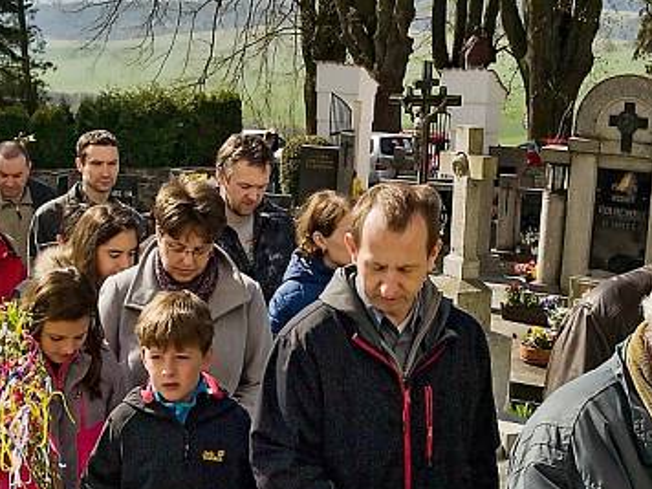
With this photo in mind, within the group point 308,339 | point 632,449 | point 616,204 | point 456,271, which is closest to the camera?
point 632,449

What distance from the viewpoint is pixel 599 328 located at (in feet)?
12.1

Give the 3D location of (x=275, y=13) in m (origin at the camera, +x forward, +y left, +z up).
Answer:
(28.41, 1.00, 4.57)

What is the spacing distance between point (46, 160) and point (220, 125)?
3939mm

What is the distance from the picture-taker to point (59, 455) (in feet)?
14.7

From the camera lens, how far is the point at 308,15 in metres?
28.6

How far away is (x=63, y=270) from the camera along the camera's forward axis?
4.40 meters

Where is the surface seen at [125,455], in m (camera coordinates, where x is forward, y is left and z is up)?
(3.96, 0.56, -0.59)

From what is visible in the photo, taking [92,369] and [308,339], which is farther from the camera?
[92,369]

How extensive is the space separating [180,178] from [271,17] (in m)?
23.8

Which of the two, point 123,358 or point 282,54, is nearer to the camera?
point 123,358

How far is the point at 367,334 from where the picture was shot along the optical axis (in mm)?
3439

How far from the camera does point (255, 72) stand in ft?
101

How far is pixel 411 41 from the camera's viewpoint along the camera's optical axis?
27236 millimetres

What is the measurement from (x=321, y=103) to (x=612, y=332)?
71.5 feet

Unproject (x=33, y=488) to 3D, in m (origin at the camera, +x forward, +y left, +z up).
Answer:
(4.20, 0.87, -0.72)

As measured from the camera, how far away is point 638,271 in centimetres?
390

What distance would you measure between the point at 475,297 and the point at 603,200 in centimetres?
840

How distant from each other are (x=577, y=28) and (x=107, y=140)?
22.3 m

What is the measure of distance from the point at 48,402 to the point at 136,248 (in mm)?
927

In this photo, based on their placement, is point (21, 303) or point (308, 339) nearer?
point (308, 339)

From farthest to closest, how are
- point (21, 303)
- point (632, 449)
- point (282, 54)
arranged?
point (282, 54) → point (21, 303) → point (632, 449)

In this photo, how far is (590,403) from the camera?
2.46m
